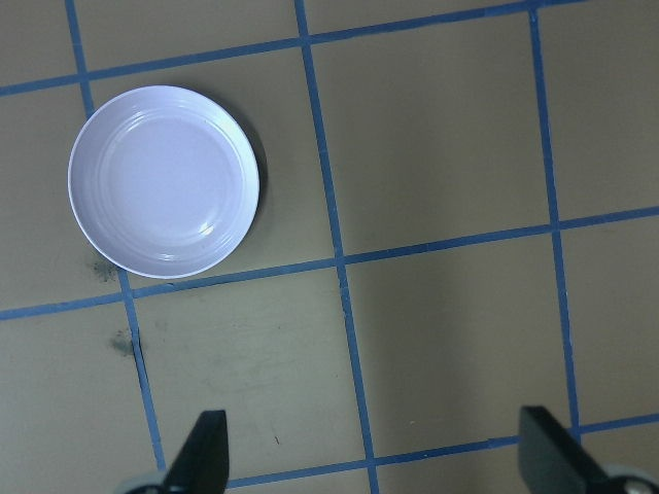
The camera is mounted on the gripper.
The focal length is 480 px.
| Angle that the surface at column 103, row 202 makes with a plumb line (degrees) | 68 |
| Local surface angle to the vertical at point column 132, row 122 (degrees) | 66 |
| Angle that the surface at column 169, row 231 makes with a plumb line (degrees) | 87 |
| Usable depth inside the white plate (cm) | 2.1 |
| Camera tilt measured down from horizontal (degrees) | 84 |
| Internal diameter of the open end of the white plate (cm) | 18.7 |
